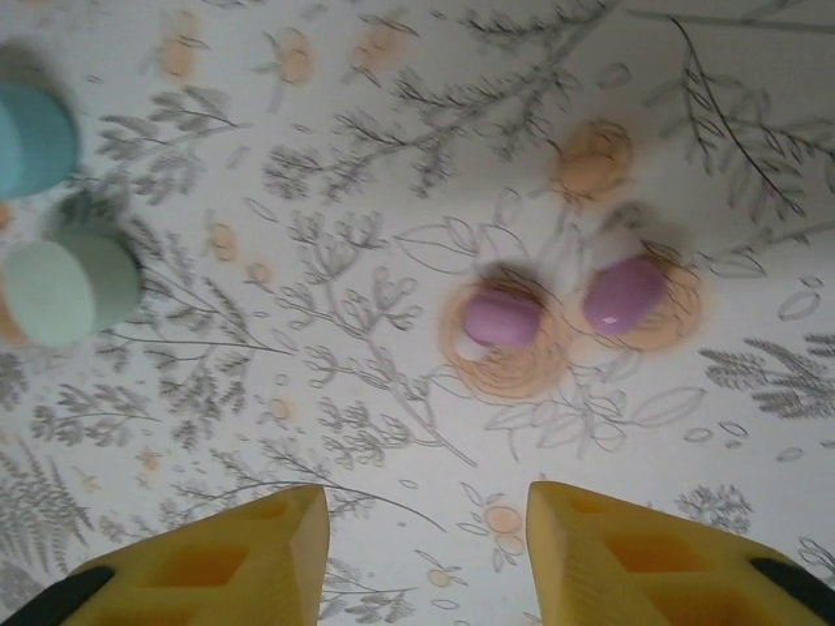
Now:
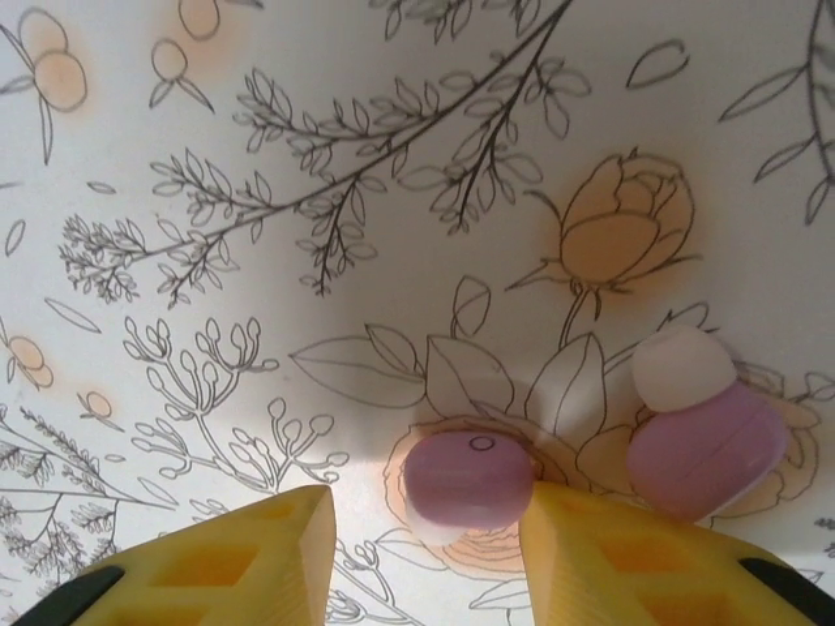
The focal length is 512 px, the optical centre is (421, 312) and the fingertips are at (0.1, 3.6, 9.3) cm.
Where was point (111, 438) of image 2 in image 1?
[262, 299]
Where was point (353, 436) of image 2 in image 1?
[426, 294]
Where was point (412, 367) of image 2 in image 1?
[470, 245]
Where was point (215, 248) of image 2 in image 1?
[362, 167]
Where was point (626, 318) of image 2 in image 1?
[594, 216]
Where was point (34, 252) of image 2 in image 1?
[247, 167]
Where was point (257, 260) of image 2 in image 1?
[387, 175]
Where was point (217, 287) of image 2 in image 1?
[358, 192]
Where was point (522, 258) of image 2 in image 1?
[539, 178]
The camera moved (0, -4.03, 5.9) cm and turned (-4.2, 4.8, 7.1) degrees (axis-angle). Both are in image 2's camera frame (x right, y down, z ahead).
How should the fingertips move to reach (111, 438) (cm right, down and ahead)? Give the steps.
Same point in image 1: (262, 299)
Lens distortion: small
Corrected for the turn = (262, 299) rotated by (4.2, -4.8, -7.1) degrees = (210, 284)
Disparity in y = 284 − 438 = -154 px
Pixels from centre = 284 − 312 = -28 px
Depth = (focal length × move down − pixels from centre × move ahead) / disparity = (512 × (-4.03) − (-28) × 5.9) / (-154) = (-2063.36 − (-165.2)) / (-154) = -1898.16 / (-154) = 12.3 cm
Right of the camera ≈ -7.6 cm
Down from the camera ≈ 3.1 cm
From the fingertips = (right, down, depth) − fingertips = (-7.6, 3.1, 12.3) − (0.1, 3.6, 9.3) = (-7.7, -0.5, 3.0) cm
Is that point where the fingertips would close? no
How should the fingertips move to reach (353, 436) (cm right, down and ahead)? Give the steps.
Same point in image 1: (426, 294)
Lens distortion: small
Corrected for the turn = (426, 294) rotated by (4.2, -4.8, -7.1) degrees = (378, 258)
Disparity in y = 258 − 436 = -178 px
Pixels from centre = 258 − 312 = -54 px
Depth = (focal length × move down − pixels from centre × move ahead) / disparity = (512 × (-4.03) − (-54) × 5.9) / (-178) = (-2063.36 − (-318.6)) / (-178) = -1744.76 / (-178) = 9.8 cm
Right of the camera = (x − centre x) × depth / focal length = (353 − 421) × 9.8 / 512 = -1.3 cm
Down from the camera = (y − centre y) × depth / focal length = (436 − 312) × 9.8 / 512 = 2.4 cm
From the fingertips = (right, down, depth) − fingertips = (-1.3, 2.4, 9.8) − (0.1, 3.6, 9.3) = (-1.4, -1.2, 0.5) cm
Is that point where the fingertips would close? maybe
